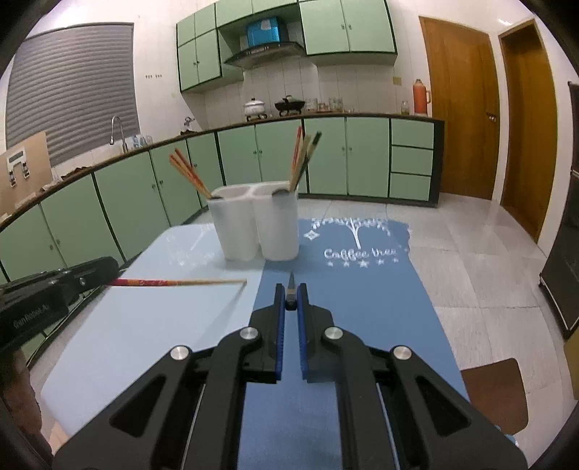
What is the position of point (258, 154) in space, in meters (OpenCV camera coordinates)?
(-0.304, -0.781, 2.015)

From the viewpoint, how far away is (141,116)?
1629 millimetres

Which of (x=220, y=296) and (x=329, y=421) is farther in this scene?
(x=220, y=296)

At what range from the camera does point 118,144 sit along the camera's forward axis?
1.45m

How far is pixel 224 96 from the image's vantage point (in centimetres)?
231.0

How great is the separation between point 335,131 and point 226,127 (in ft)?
3.54

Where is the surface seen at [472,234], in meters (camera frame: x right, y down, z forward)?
(1.367, -0.014, 1.247)

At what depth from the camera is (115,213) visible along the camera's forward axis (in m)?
1.17

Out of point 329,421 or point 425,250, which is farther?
point 425,250

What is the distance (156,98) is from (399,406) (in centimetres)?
272.0

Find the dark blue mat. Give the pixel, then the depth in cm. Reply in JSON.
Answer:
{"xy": [355, 297], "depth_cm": 29.4}

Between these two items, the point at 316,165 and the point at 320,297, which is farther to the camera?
the point at 316,165

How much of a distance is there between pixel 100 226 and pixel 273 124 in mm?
1628

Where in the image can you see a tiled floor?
(481,253)

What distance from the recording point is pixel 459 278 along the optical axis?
92.0 cm

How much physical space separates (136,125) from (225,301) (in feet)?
7.45

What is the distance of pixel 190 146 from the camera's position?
1.75 metres

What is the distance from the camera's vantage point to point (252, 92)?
218.5 cm

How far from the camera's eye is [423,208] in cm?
167.6
